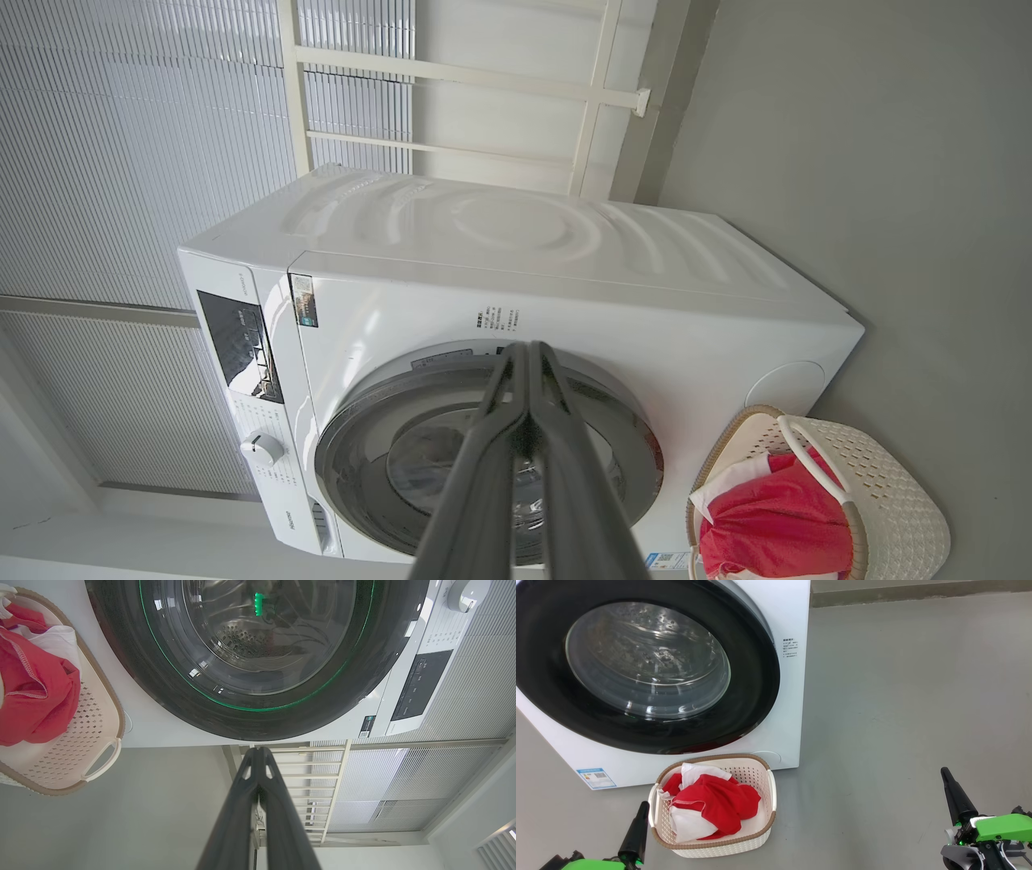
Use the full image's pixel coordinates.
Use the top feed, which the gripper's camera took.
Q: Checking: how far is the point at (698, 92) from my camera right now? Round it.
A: 108 centimetres.
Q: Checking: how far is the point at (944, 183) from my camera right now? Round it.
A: 45 centimetres.
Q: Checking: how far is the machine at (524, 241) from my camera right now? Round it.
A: 63 centimetres.
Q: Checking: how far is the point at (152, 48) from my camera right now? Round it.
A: 112 centimetres.
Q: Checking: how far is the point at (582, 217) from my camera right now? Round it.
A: 79 centimetres.
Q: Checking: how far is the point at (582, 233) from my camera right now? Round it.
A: 70 centimetres.
